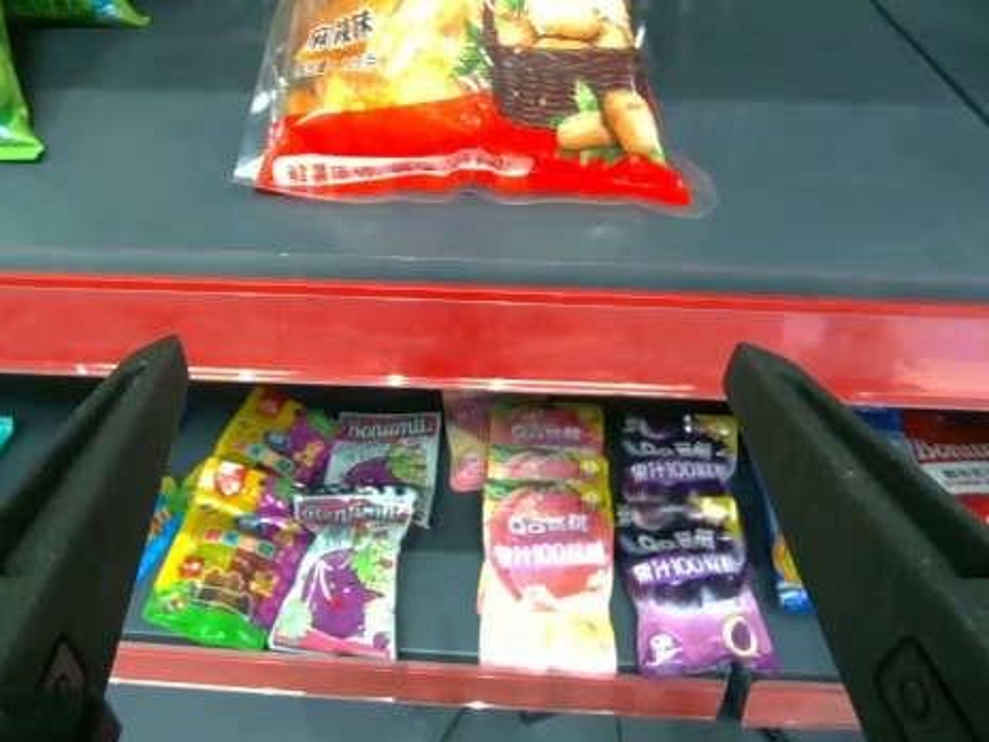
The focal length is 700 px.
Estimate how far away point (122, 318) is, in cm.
27.1
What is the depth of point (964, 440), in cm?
68.4
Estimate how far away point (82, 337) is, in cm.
27.6
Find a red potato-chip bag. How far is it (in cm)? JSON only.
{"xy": [435, 97], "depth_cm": 27.4}
